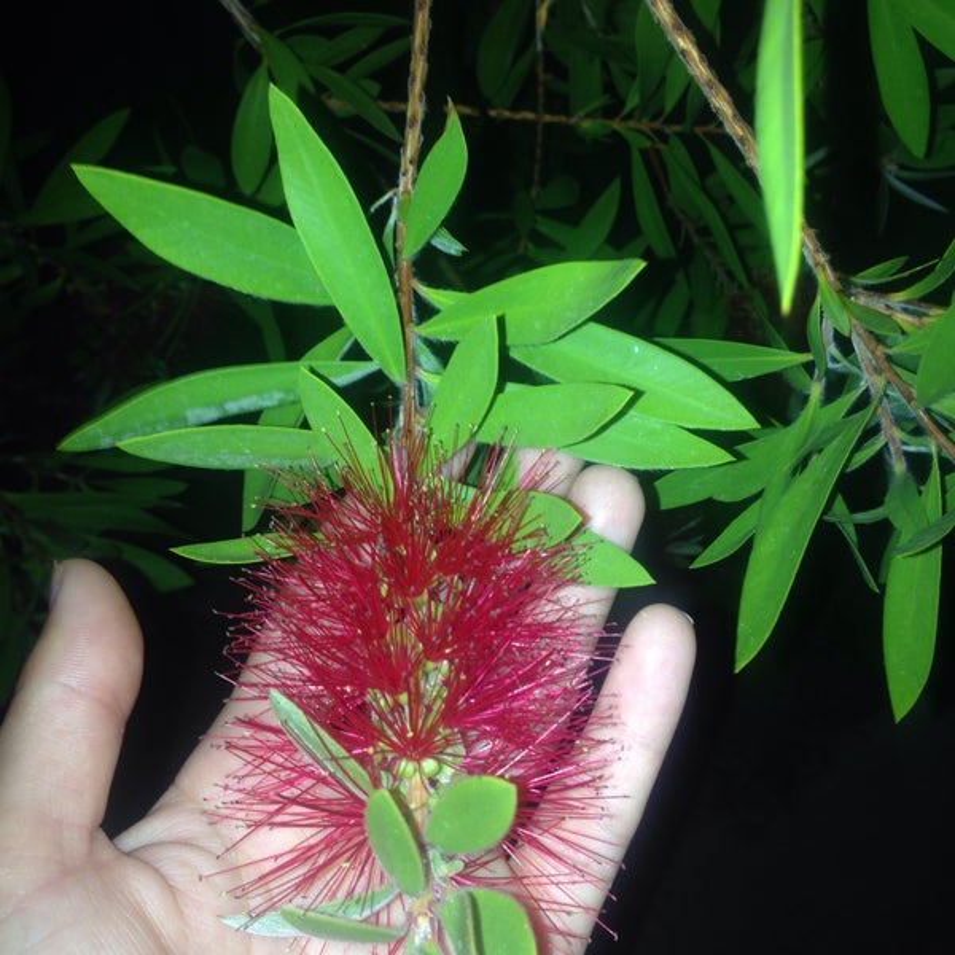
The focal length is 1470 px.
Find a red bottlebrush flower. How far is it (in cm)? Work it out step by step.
Position in the image: (414, 677)
Edge pixels: (381, 882), (424, 443)
Size in pixels = sqrt((424 - 381)**2 + (882 - 443)**2) = 441 px
Physical size ~ 8.8 cm
Depth = focal length * physical size / size in pixels = 1470 * 8.8 / 441 = 29.3 cm
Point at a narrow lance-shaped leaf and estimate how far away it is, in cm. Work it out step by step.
Position in the image: (202, 400)
Edge pixels: (59, 444), (365, 362)
Size in pixels = sqrt((365 - 59)**2 + (444 - 362)**2) = 317 px
Physical size ~ 6.1 cm
Depth = focal length * physical size / size in pixels = 1470 * 6.1 / 317 = 28.3 cm
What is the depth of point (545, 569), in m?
0.299
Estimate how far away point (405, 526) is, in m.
0.286
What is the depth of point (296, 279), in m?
0.281
